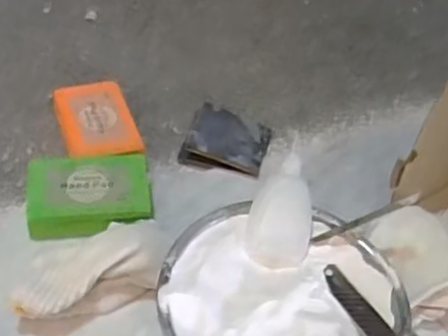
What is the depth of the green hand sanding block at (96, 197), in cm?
50.0
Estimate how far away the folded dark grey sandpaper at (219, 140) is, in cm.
57.4
